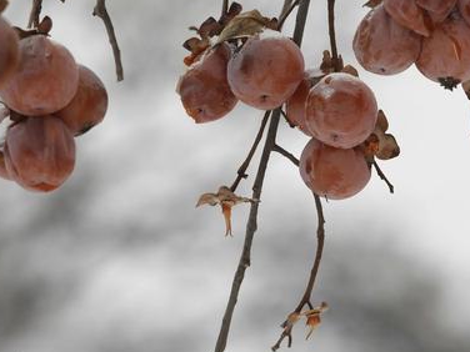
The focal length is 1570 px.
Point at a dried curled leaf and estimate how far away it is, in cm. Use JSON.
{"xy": [224, 202], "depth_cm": 95.9}
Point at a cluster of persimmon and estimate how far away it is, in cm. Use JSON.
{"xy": [291, 91], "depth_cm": 92.4}
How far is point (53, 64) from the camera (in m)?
0.890
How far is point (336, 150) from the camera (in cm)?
92.0
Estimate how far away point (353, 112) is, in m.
0.889
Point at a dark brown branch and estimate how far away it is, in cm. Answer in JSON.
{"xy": [248, 244], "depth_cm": 92.9}
